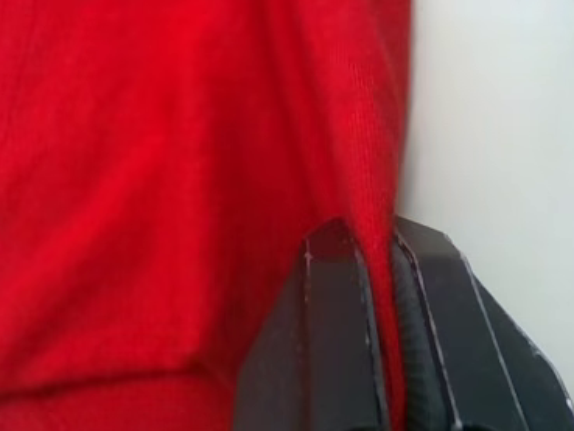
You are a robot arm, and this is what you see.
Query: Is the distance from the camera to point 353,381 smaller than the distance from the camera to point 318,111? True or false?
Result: true
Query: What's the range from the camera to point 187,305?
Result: 9.1 centimetres
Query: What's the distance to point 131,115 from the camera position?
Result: 10.8 centimetres
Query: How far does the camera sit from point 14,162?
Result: 10.8 centimetres
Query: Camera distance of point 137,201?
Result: 10.1 centimetres
